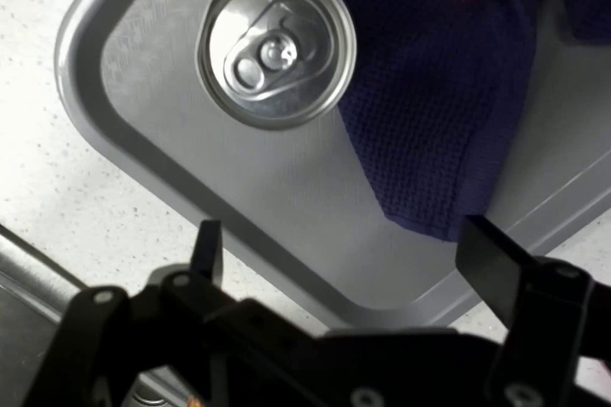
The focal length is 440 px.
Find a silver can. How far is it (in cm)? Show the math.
Position in the image: (276, 44)
Edge pixels: (198, 51), (355, 51)
Span in the image = 355 − 198 = 157 px
Physical span ≈ 5.3 cm
Distance from the camera = focal length × physical span ÷ span in the image = 440 × 5.3 ÷ 157 = 14.9 cm
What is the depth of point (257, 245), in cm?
28.7
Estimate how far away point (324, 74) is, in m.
0.150
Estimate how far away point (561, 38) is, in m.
0.240
